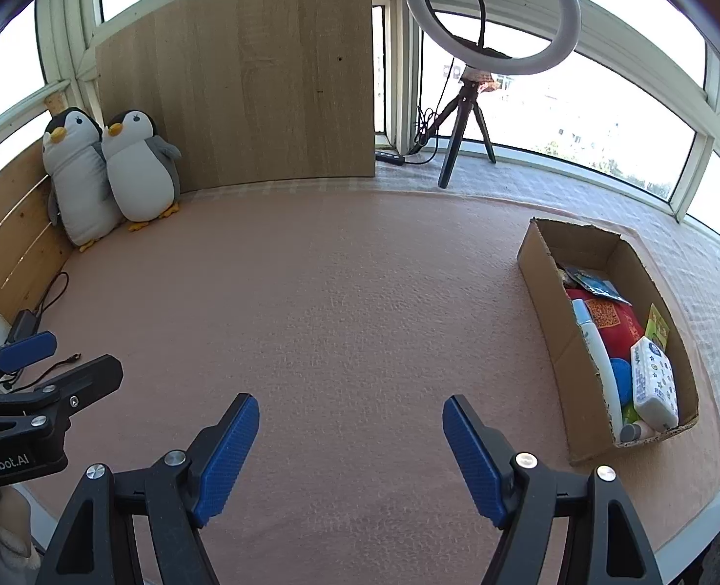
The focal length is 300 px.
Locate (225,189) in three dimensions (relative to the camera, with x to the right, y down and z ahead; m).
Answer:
(-0.244, -0.195, 0.495)

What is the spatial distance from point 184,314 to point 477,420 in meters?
0.322

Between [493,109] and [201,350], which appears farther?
[493,109]

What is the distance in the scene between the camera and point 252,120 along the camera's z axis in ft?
1.399

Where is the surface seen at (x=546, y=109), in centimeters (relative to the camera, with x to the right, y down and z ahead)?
(41.9, -42.3, 48.6)

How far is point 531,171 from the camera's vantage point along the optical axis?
21.37 inches

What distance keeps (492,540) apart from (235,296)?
345mm

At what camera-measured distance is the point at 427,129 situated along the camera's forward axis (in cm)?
48.9

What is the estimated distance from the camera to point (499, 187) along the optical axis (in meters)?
0.480

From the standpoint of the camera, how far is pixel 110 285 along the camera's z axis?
0.343m

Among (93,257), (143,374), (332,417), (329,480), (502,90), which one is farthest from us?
(502,90)

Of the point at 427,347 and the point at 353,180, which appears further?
the point at 353,180

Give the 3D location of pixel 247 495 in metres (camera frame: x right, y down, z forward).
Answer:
(-0.087, 0.156, 0.182)

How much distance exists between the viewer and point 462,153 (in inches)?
22.22

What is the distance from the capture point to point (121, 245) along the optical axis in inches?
16.14

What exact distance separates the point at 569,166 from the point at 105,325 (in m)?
0.951

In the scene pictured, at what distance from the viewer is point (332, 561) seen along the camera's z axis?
0.150 m

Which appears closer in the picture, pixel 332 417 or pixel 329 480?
pixel 329 480

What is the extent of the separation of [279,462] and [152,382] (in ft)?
0.532

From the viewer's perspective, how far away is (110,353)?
0.874ft

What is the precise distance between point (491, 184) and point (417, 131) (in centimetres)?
17.1

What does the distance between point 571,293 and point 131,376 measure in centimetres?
48.8

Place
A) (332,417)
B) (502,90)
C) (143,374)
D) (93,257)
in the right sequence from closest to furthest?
(332,417) → (143,374) → (93,257) → (502,90)
